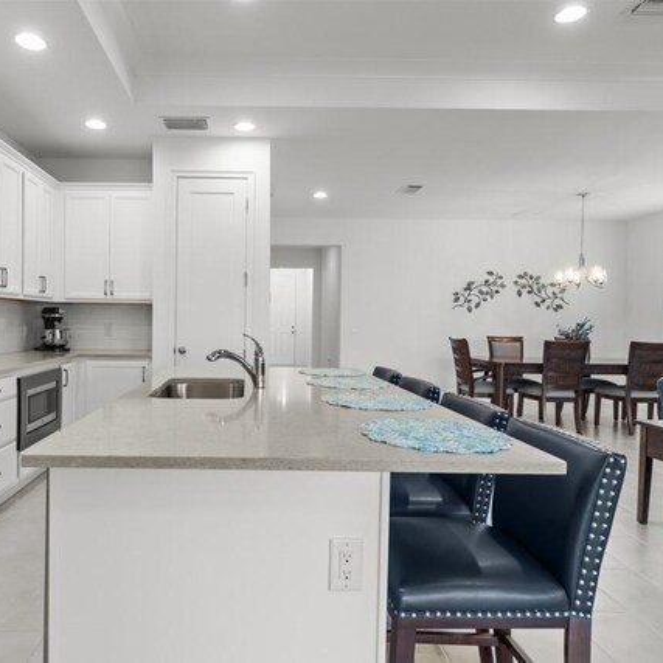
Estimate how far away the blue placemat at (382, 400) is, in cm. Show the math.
Endpoints: (323, 401), (429, 401)
Physical span ≈ 37.7 cm
Apparent span = 429 − 323 = 106 px
Focal length ≈ 530 px
Distance = focal length × physical span / apparent span = 530 × 37.7 / 106 = 188.5 cm
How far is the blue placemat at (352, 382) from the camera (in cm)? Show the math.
Endpoints: (308, 384), (387, 383)
Physical span ≈ 36.1 cm
Apparent span = √((387 − 308)² + (384 − 383)²) = 79 px
Distance = focal length × physical span / apparent span = 530 × 36.1 / 79 = 242.2 cm
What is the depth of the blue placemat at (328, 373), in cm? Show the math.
Endpoints: (299, 372), (364, 372)
Physical span ≈ 35.7 cm
Apparent span = 364 − 299 = 65 px
Distance = focal length × physical span / apparent span = 530 × 35.7 / 65 = 291.1 cm
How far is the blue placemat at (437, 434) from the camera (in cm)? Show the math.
Endpoints: (362, 430), (511, 442)
Physical span ≈ 37.1 cm
Apparent span = √((511 − 362)² + (442 − 430)²) = 149 px
Distance = focal length × physical span / apparent span = 530 × 37.1 / 149 = 132.0 cm
